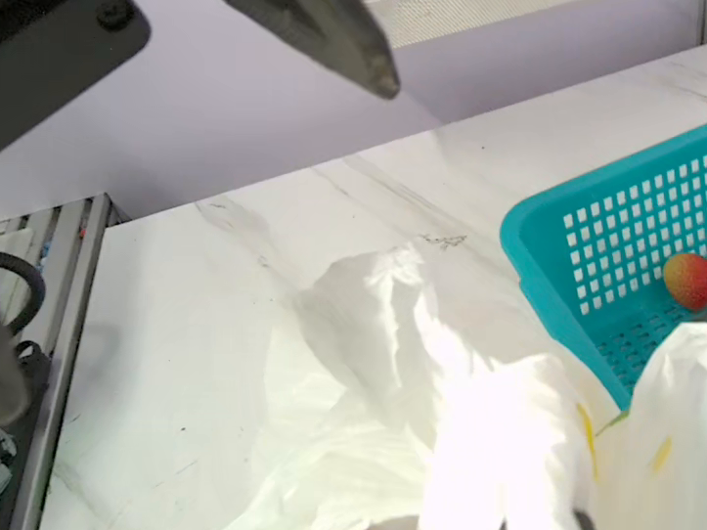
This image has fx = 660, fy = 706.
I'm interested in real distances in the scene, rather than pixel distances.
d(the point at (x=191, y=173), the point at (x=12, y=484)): 13.0 inches.
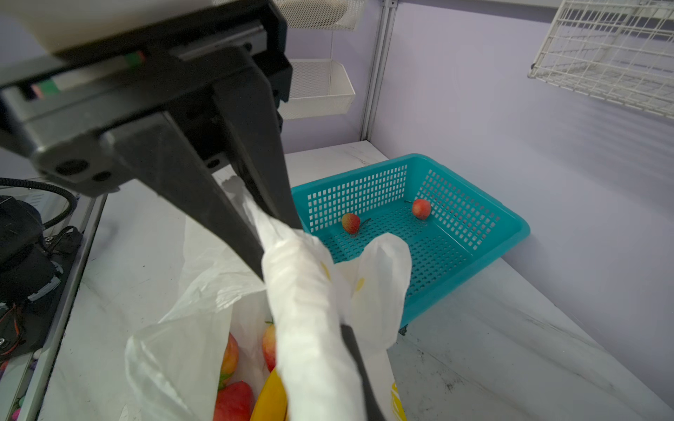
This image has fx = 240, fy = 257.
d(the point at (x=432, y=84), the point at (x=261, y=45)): 22.9 inches.
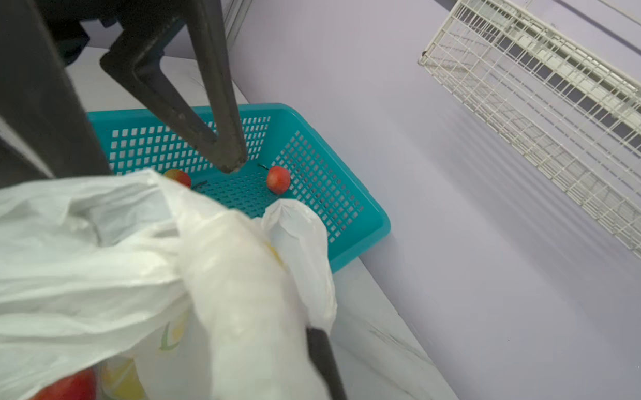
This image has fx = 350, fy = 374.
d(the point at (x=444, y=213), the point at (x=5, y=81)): 20.6 inches.
